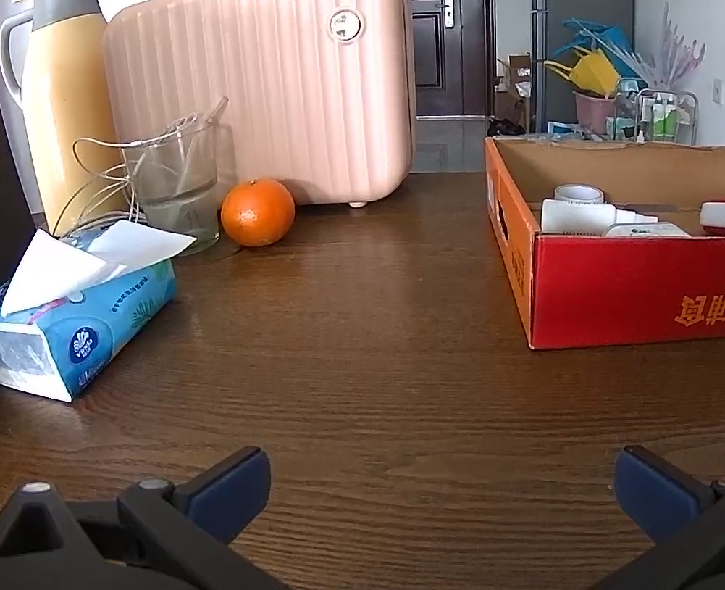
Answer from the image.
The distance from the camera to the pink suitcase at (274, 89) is 46.3 cm.
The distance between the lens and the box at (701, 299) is 26.3 cm.
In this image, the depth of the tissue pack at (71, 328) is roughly 29.3 cm.
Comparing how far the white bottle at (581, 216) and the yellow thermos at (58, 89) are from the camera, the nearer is the white bottle.
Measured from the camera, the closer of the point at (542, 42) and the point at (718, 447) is the point at (718, 447).
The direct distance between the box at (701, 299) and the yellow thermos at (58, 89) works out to 62.8 cm.
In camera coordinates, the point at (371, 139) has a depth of 47.7 cm.
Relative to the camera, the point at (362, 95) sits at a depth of 45.7 cm.
